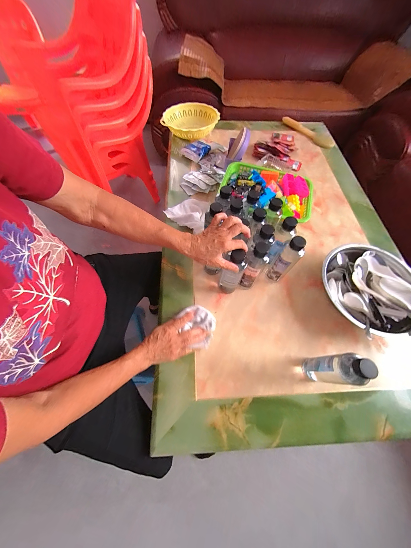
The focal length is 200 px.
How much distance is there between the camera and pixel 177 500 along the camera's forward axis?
750mm

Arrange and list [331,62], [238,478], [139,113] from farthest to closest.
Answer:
1. [331,62]
2. [139,113]
3. [238,478]

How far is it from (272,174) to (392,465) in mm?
1224

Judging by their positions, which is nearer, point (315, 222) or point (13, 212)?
point (13, 212)

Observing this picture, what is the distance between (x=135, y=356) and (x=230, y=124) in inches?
44.24

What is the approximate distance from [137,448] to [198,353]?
23.0 cm

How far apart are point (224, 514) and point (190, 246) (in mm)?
1025

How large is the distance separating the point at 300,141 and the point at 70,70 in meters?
1.209

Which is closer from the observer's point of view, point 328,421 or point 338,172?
point 328,421

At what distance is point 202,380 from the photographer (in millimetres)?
460

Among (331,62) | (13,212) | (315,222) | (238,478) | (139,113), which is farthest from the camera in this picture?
(331,62)

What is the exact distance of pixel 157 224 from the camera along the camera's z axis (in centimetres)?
37.4

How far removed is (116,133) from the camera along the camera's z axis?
93.3cm

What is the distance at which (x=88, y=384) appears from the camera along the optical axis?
32.6 cm

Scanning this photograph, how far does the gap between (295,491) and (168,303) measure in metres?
0.955

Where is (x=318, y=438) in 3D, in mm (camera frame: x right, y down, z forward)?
(243, 354, 419)

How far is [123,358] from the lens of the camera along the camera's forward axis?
39.0cm

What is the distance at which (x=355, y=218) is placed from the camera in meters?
0.714

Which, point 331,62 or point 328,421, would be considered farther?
point 331,62

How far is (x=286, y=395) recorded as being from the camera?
1.483 ft

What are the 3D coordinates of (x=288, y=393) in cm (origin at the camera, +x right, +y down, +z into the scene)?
(19.4, 27.8, 45.4)

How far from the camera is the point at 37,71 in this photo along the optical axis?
0.922 m

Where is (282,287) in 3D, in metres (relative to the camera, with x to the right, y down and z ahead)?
(0.228, 0.039, 0.579)
